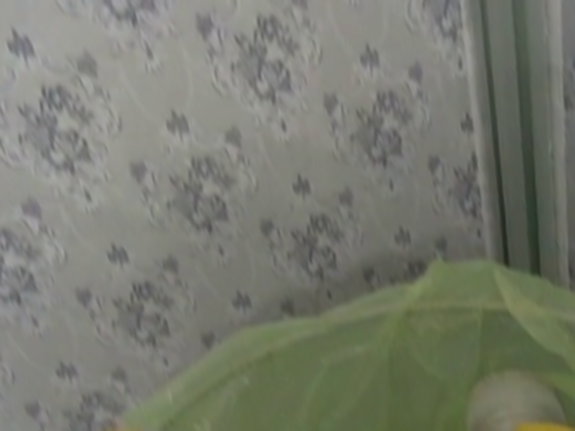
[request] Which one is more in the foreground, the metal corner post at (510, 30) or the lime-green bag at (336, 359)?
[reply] The lime-green bag
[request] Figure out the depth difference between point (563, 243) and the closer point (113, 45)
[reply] Around 10.1 cm
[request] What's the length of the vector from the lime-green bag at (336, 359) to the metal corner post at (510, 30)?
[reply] Around 21.1 cm
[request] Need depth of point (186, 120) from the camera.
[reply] Around 37.3 cm
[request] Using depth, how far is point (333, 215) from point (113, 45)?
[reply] Around 16.9 cm
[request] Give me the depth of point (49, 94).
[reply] Around 34.7 cm
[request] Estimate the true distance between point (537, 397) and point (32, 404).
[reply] Around 30.8 cm
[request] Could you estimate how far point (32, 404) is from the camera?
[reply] Around 43.0 cm
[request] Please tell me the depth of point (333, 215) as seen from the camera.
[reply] Around 43.2 cm
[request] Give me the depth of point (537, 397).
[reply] Around 27.1 cm
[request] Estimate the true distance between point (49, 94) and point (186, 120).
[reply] Around 7.1 cm
